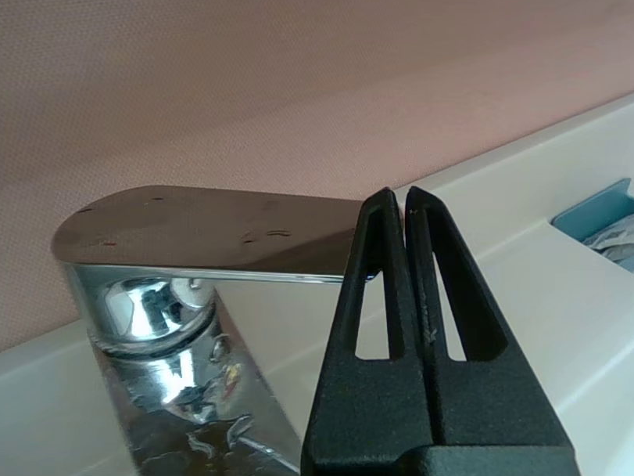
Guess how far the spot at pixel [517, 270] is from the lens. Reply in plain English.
Seen from the camera, the spot at pixel [517, 270] lies at a depth of 39 cm.
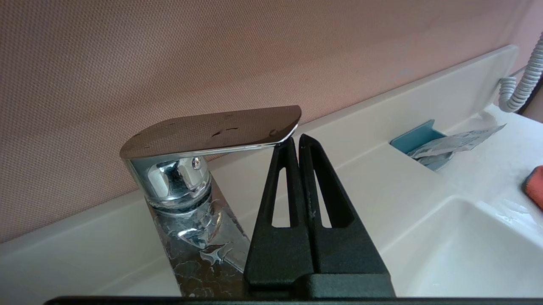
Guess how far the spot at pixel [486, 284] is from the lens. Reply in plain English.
Seen from the camera, the spot at pixel [486, 284] lies at a depth of 31 cm.
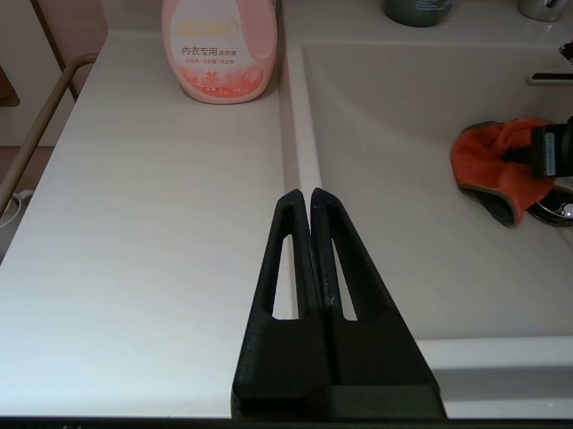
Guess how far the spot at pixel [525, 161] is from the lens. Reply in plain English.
Seen from the camera, the spot at pixel [525, 161] lies at a depth of 43 cm.
